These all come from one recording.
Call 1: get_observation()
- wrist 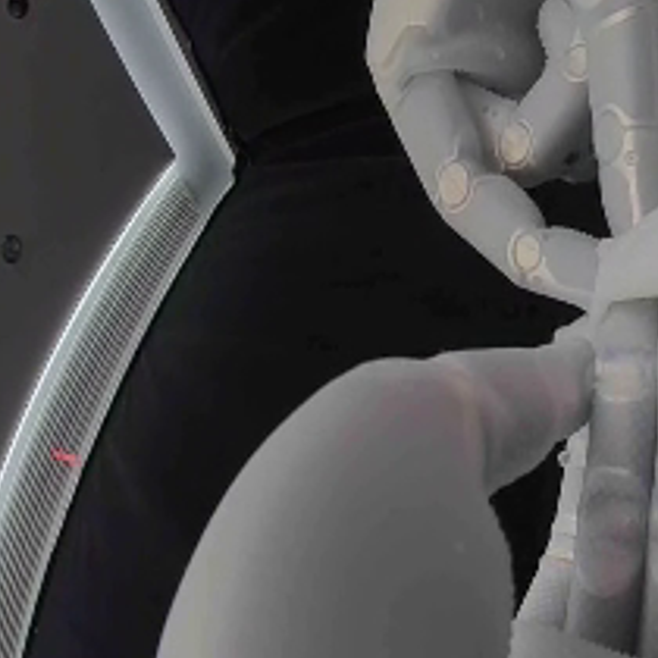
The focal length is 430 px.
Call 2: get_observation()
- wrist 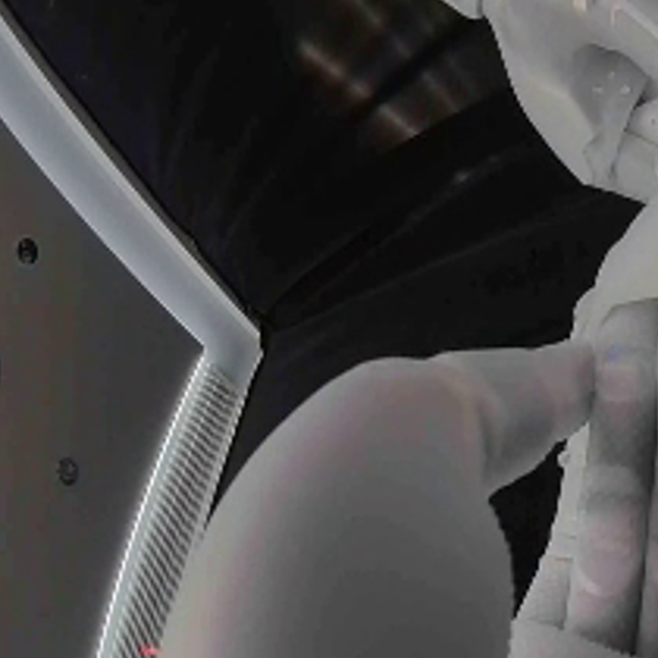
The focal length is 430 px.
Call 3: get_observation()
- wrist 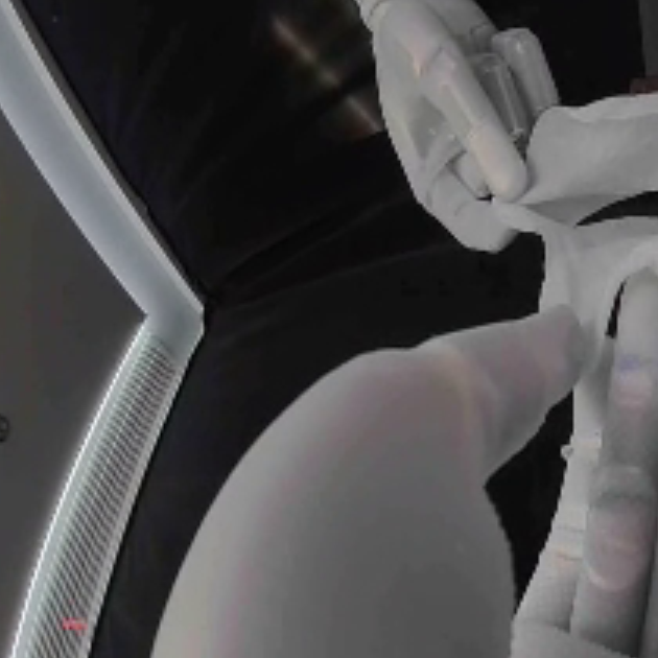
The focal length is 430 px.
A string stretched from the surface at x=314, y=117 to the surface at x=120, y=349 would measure 2.9 feet.
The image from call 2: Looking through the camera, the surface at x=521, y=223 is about 3.2 feet away.
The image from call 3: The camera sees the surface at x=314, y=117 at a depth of 4.1 feet.
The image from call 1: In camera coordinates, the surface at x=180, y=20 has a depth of 4.7 feet.
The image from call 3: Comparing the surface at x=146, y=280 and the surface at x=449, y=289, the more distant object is the surface at x=146, y=280.
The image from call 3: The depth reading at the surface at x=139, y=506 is 4.5 feet.
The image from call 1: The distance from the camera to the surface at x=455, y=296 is 2.7 feet.
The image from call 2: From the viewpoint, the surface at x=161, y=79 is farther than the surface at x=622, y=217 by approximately 1.9 feet.
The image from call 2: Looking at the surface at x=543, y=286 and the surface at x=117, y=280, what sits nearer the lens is the surface at x=543, y=286.
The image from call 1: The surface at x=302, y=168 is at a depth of 4.7 feet.
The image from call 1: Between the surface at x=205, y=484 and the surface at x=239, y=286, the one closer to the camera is the surface at x=205, y=484.
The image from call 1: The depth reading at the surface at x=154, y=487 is 3.4 feet.
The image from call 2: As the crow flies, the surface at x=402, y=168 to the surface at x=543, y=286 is 1.9 feet.
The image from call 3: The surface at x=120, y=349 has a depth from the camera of 4.8 feet.
